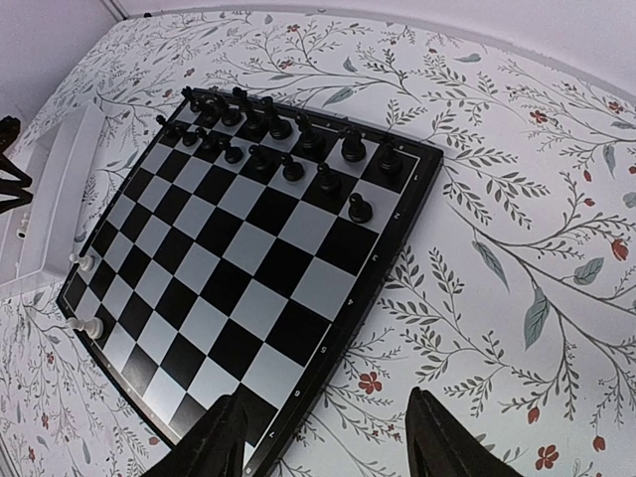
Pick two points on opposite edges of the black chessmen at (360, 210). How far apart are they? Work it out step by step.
Physical span ~ 1.8 cm
Endpoints: (360, 195), (360, 223)
Span in the image = 223 - 195 = 28 px
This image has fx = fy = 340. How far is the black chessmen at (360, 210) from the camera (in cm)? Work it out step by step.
Distance = focal length * physical span / span in the image = 340 * 1.8 / 28 = 21.9 cm
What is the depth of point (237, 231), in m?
0.245
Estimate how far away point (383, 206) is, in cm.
22.2
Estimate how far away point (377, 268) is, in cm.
20.7
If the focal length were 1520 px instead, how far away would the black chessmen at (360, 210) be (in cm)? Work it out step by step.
Distance = focal length * physical span / span in the image = 1520 * 1.8 / 28 = 97.7 cm
